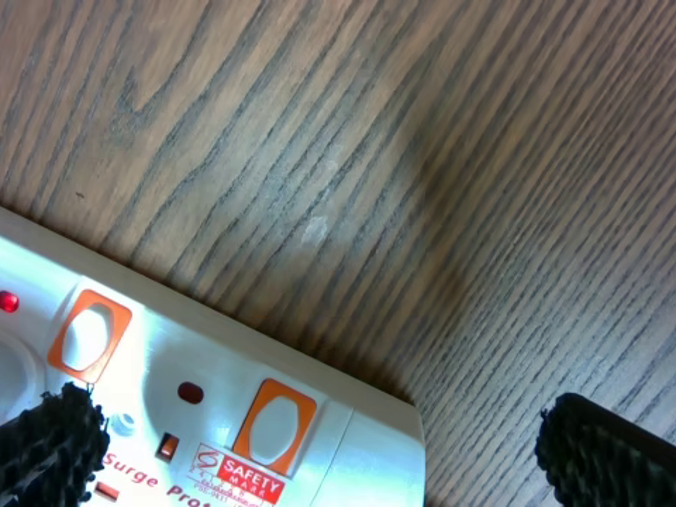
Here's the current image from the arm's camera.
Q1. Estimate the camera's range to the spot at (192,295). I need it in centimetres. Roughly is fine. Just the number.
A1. 14

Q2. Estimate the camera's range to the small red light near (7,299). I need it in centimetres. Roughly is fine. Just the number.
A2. 12

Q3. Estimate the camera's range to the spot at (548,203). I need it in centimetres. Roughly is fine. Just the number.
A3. 12

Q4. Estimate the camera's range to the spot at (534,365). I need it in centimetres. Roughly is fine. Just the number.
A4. 13

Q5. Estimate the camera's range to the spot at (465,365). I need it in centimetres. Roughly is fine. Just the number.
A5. 13

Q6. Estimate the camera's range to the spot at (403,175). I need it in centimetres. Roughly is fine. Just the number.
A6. 13

